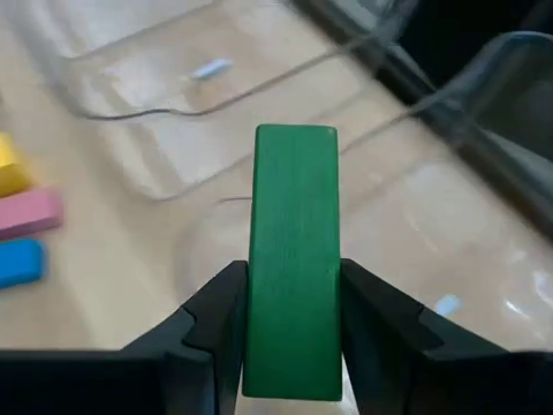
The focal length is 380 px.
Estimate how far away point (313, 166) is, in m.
0.107
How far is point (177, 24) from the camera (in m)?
0.353
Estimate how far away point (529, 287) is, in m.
0.258
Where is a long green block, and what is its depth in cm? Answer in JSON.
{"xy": [294, 351], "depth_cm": 8.7}
